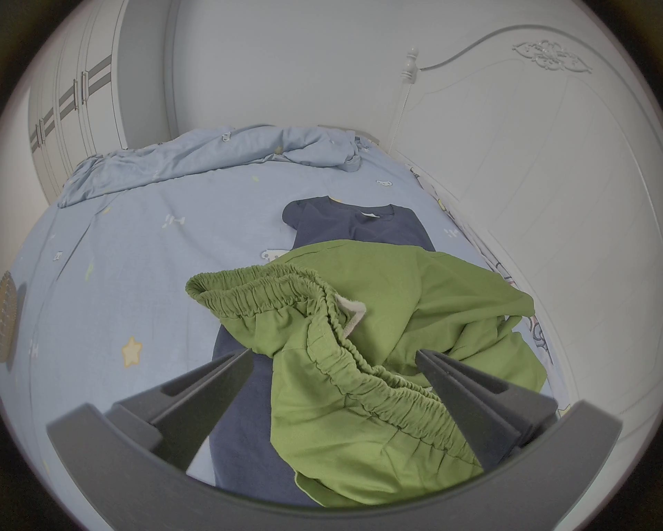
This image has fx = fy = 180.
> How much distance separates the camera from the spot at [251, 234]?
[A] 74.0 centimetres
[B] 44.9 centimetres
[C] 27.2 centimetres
[C] 27.2 centimetres
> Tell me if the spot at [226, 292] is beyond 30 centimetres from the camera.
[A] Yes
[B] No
[B] No
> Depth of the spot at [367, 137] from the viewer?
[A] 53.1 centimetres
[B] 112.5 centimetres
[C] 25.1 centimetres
[B] 112.5 centimetres
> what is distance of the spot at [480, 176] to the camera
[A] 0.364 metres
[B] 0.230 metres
[A] 0.364 metres
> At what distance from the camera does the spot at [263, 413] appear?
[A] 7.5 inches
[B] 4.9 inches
[B] 4.9 inches
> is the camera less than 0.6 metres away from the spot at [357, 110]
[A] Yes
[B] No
[B] No
